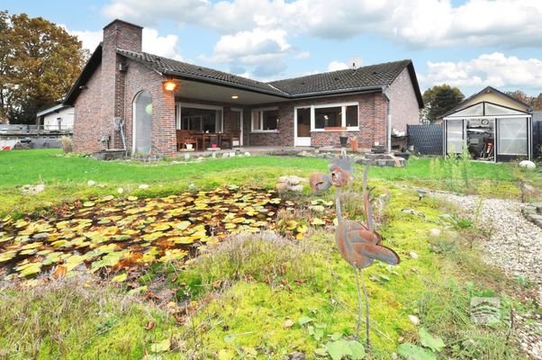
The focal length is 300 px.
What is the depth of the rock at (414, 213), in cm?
366.2
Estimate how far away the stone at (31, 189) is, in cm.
469.9
